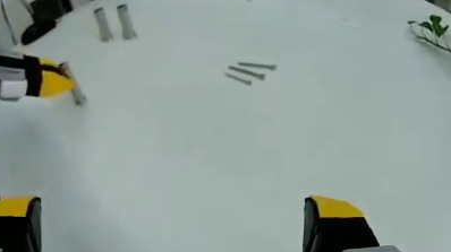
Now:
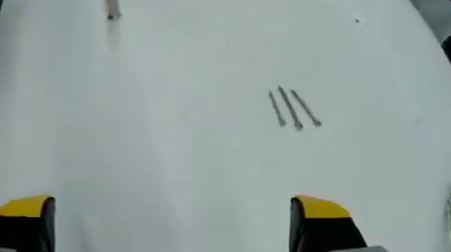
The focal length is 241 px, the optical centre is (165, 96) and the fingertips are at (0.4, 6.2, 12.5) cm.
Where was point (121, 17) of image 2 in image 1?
[87, 99]
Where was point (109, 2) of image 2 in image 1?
[73, 92]
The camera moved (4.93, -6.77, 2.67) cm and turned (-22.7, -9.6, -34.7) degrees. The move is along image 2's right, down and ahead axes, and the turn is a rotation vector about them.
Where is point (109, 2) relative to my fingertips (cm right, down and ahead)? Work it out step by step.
Same point in image 1: (73, 92)
Lens distortion: small
With the camera's turn undone = (73, 92) rotated by (22.7, 9.6, 34.7) degrees = (156, -47)
Parallax in y = -47 - 2 = -49 px
Pixels from centre = -47 - 96 = -143 px
Depth = (focal length * move down - pixels from centre * move ahead) / parallax = (241 * (-6.77) - (-143) * 2.67) / (-49) = (-1631.57 - (-381.81)) / (-49) = -1249.76 / (-49) = 25.5 cm
Right of the camera: about -6.4 cm
Down from the camera: about -10.7 cm
Offset = (right, down, depth) - fingertips = (-6.4, -10.7, 25.5) - (0.4, 6.2, 12.5) = (-6.8, -16.9, 13.0) cm
Between the fingers? no
